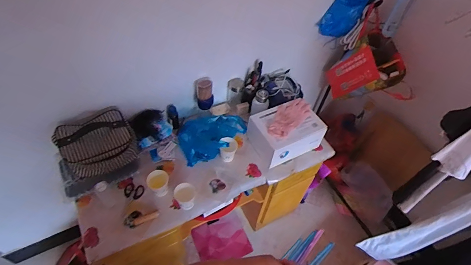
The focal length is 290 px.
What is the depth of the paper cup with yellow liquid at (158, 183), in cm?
101.7
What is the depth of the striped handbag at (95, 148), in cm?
99.1
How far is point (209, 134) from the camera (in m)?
1.087
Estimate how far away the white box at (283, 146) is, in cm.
115.4
